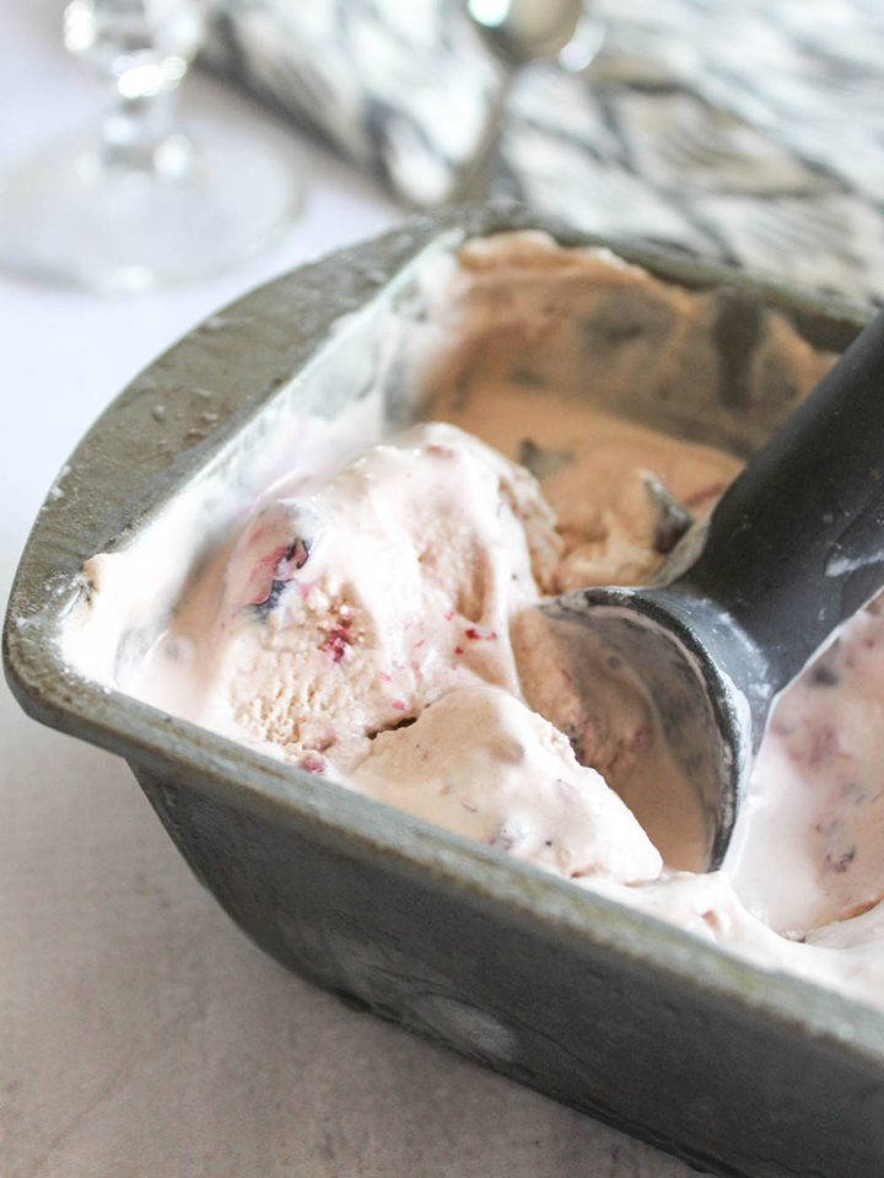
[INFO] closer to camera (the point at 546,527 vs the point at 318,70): The point at 546,527.
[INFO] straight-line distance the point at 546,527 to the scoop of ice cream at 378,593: 1.7 inches.
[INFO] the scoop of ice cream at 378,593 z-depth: 12.4 inches.
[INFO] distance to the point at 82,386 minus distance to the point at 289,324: 3.7 inches.
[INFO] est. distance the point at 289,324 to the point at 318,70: 6.1 inches.
